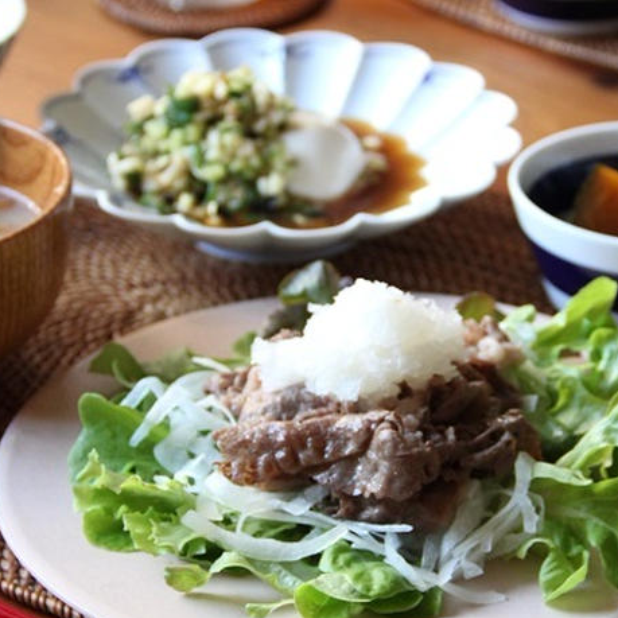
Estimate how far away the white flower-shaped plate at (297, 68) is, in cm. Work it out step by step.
Edges: (47, 133), (520, 133)
Actual size ≈ 18.3 cm
Apparent size = 520 − 47 = 473 px
Focal length ≈ 2340 px
Depth = focal length × actual size / apparent size = 2340 × 18.3 / 473 = 90.5 cm
